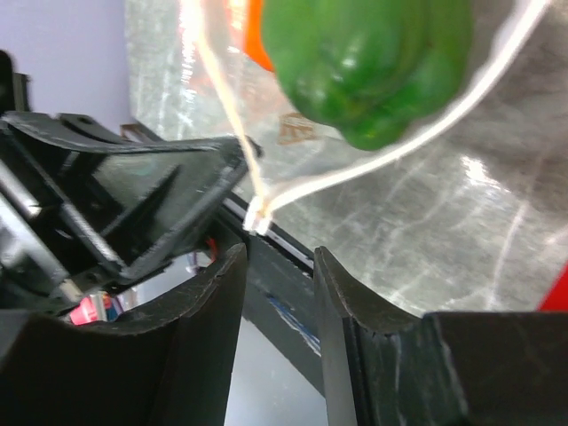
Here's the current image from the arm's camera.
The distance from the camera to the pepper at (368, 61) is 4.4 inches.
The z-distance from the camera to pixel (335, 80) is 4.8 inches.
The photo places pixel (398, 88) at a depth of 4.8 inches.
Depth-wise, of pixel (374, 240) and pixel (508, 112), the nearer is pixel (508, 112).
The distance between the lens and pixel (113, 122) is 24.1 inches.
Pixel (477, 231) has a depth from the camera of 8.1 inches.
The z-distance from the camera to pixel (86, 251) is 6.8 inches.
